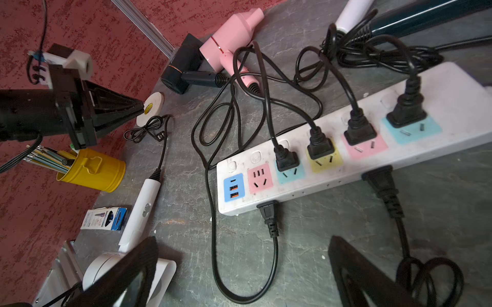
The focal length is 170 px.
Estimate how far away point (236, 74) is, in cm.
19.3
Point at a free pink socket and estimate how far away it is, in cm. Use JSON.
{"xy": [260, 181], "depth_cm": 23.2}
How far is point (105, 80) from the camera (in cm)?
57.8
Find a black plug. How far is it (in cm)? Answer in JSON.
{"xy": [407, 113], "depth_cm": 16.2}
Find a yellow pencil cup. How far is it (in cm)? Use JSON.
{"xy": [96, 171], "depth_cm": 44.3}
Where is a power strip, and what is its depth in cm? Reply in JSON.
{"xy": [405, 143], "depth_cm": 16.7}
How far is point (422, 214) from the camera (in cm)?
16.4
